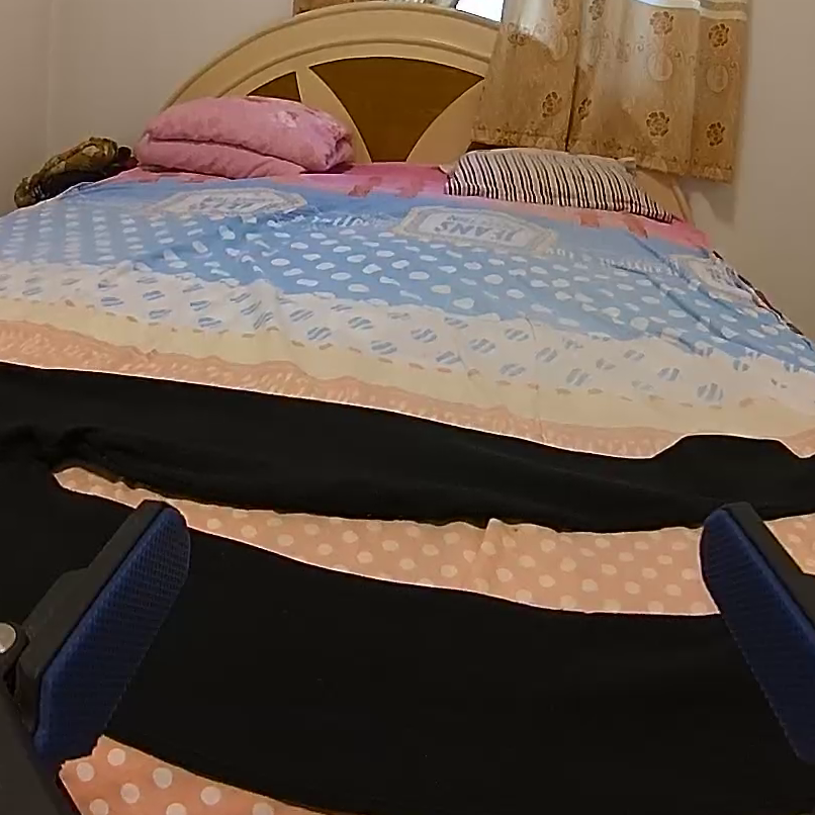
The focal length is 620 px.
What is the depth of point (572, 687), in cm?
24.6
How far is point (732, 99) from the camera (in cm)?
179.0
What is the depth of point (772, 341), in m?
0.779
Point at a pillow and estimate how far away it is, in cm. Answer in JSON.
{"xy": [522, 175], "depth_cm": 163.8}
